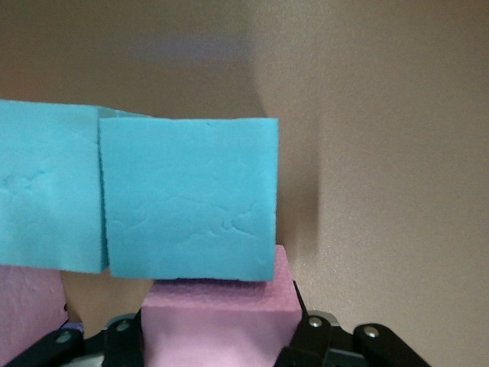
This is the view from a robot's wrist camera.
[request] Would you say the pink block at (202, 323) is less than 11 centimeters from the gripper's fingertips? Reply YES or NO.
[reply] YES
